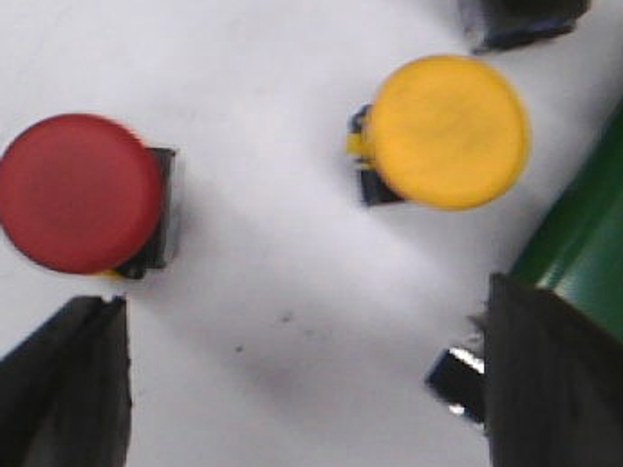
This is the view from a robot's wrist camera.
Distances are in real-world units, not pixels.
* **the point at column 213, row 336 / the point at column 338, row 128 distance:** 76 mm
* **the point at column 582, row 289 compared to the point at column 201, row 273, nearer:** The point at column 582, row 289
* **nearer the camera, the point at column 183, row 293 or the point at column 407, row 172:** The point at column 407, row 172
* **the point at column 338, row 128 depth from viewpoint:** 284 mm
